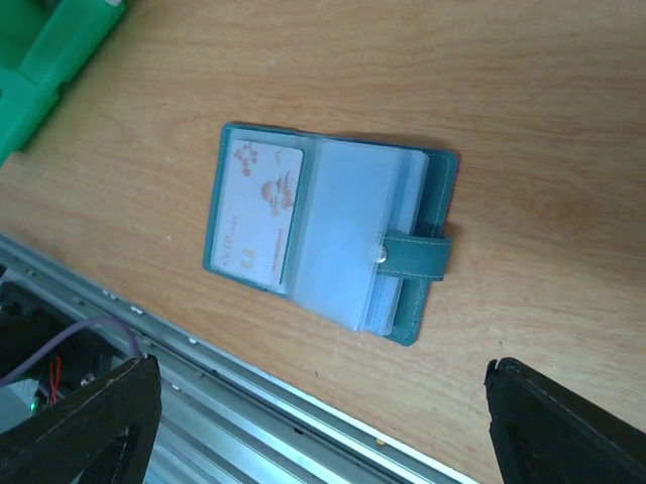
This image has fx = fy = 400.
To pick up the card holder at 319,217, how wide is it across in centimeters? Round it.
10 centimeters.
